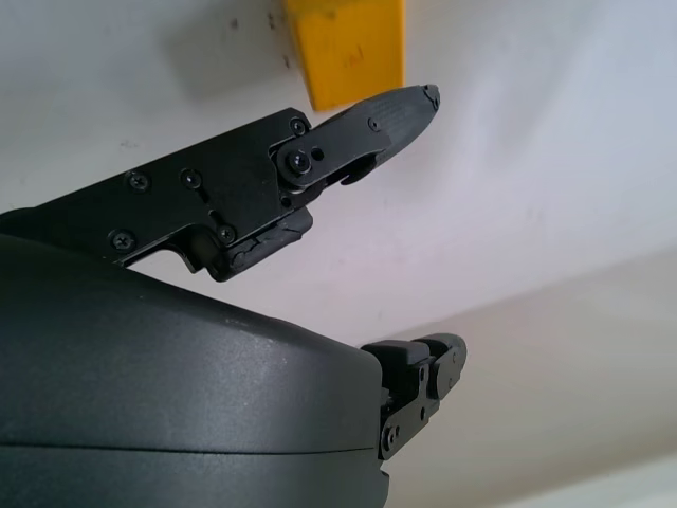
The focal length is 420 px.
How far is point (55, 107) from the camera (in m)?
0.215
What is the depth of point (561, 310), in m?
0.627
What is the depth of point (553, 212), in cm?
45.3
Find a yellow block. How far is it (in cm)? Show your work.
Position in the image: (349, 39)
Edges: (299, 55), (403, 55)
Apparent size = 403 - 299 = 104 px
Real size ≈ 4.8 cm
Distance from the camera = focal length · real size / apparent size = 420 · 4.8 / 104 = 19.4 cm
